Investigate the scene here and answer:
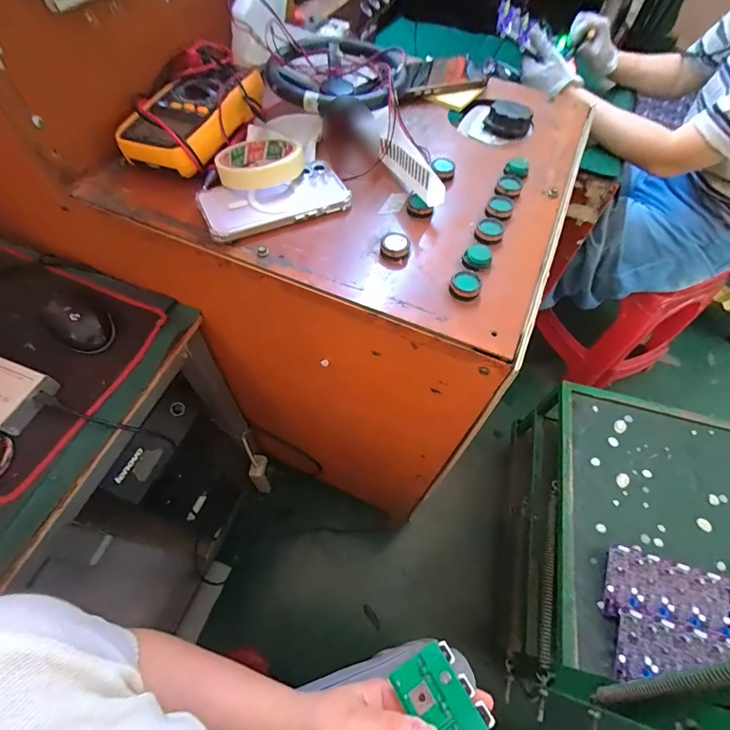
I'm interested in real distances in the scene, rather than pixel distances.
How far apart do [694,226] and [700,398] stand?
69.1 cm

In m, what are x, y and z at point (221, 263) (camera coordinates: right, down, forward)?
(-0.147, -0.105, 0.403)

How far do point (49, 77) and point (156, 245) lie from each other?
8.58 inches

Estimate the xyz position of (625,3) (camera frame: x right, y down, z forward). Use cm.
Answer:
(61.6, -85.7, 93.1)

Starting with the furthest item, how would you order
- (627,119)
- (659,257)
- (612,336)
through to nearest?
(612,336)
(659,257)
(627,119)

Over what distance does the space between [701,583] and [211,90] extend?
1.008 m

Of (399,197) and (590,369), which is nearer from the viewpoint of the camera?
(399,197)

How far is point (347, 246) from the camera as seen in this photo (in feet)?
1.336

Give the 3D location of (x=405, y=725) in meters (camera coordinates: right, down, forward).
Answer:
(0.029, 0.259, 0.283)

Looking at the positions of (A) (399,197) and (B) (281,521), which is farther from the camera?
(B) (281,521)

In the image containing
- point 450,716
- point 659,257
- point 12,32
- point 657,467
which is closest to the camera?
point 450,716

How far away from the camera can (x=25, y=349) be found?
478mm

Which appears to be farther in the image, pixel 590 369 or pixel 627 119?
pixel 590 369

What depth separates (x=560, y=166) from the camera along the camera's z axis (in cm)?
49.3

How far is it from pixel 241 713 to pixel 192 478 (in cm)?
48.1

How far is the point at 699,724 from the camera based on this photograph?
0.355m

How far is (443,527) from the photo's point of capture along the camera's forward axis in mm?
1098

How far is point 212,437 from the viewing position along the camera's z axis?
0.774 m

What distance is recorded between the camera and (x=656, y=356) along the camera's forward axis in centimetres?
124.0

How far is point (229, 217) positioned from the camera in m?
0.402

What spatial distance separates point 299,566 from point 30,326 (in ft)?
2.633

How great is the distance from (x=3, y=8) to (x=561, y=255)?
3.022ft

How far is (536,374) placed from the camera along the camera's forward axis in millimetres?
1263
